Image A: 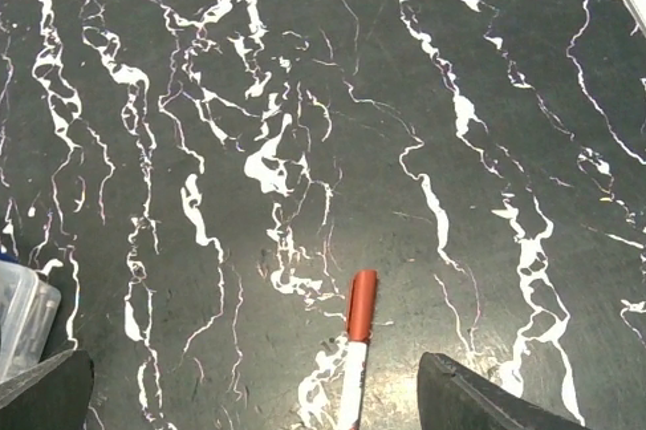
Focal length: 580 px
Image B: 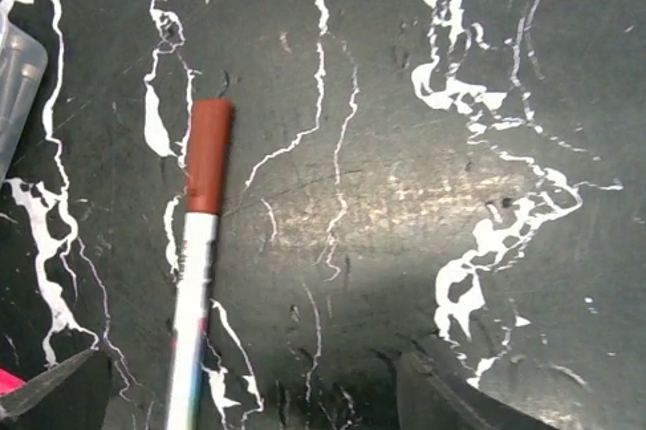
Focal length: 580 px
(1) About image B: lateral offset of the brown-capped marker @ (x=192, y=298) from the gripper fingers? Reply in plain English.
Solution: 2.4 cm to the left, approximately.
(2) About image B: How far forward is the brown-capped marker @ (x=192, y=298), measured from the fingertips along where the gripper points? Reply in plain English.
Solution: 5.3 cm along the approach axis.
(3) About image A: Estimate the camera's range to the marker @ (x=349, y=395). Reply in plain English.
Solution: Depth: 31.2 cm.
